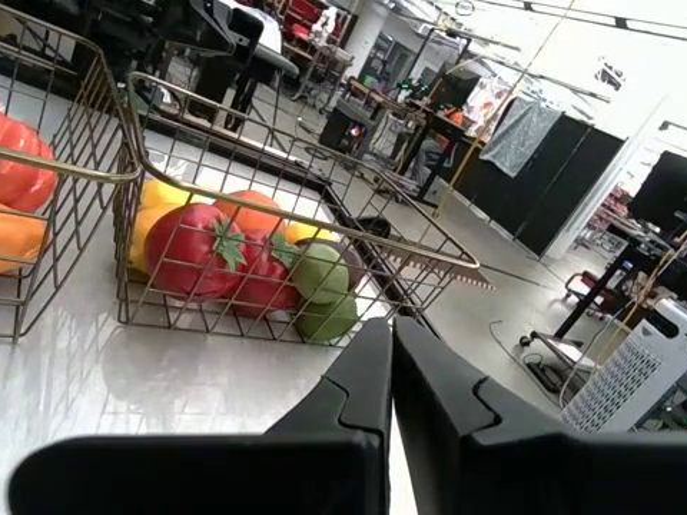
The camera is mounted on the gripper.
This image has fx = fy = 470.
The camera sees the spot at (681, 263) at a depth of 7.3 ft.
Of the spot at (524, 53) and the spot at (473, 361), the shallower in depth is the spot at (473, 361).
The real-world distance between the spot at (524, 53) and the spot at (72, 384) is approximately 18.8 ft.
